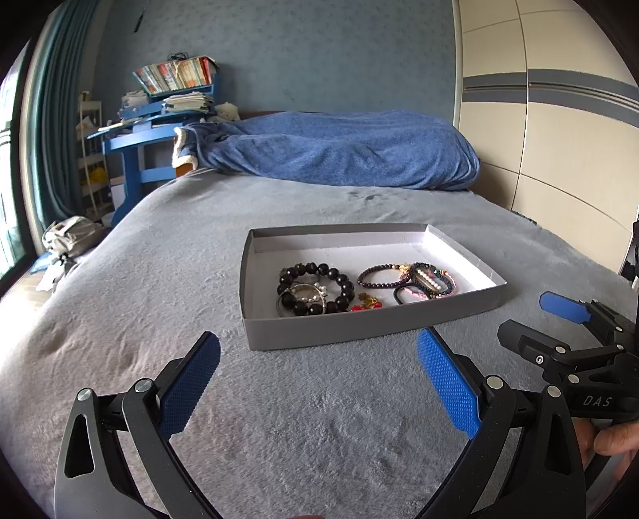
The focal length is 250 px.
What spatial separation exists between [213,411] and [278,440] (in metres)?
0.050

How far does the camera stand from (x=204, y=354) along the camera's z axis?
91 millimetres

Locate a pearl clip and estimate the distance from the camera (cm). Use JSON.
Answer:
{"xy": [429, 279], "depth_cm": 29.2}

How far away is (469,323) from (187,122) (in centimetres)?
148.4

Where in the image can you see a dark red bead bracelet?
[380, 271]

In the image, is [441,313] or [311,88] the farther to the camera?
[311,88]

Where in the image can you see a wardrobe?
(559,119)

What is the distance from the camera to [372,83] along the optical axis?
1451 mm

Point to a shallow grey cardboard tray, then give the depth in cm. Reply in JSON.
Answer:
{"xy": [320, 333], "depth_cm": 19.0}

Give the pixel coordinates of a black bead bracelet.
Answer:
(344,287)

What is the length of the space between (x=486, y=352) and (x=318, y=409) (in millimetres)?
167

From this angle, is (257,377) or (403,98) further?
(403,98)

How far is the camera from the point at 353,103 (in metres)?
1.519

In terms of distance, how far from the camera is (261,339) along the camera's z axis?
7.15 inches

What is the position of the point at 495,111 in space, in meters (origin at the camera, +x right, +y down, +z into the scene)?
(1.266, -1.101, 1.173)

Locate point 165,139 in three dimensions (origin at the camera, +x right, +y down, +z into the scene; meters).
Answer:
(-0.899, -0.730, 1.093)

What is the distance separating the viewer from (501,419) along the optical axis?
1.79 inches

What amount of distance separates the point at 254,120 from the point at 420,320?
1.320 metres

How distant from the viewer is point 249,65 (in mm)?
1271

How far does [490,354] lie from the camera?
0.184 m

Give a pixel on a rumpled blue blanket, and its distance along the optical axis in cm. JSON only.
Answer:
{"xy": [340, 147], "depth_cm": 93.9}

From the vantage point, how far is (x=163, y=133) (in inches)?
41.09

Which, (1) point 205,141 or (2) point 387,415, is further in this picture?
(1) point 205,141
